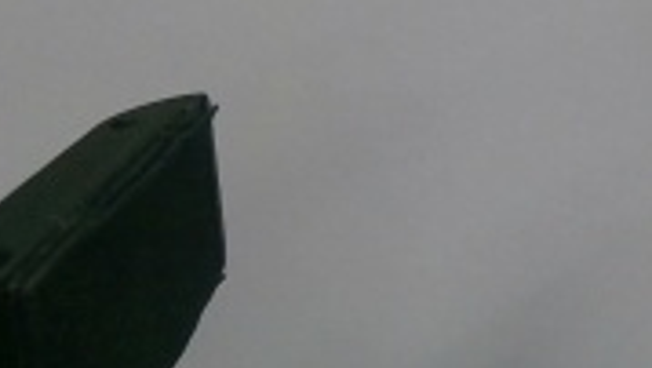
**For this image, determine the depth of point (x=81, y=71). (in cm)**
roughly 23.2 cm

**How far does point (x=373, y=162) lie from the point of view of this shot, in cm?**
roughly 20.4 cm

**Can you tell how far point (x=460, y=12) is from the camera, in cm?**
roughly 24.2 cm

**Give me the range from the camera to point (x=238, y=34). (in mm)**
roughly 239 mm

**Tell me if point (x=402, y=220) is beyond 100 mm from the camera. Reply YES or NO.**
YES

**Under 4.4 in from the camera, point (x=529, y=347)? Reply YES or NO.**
NO

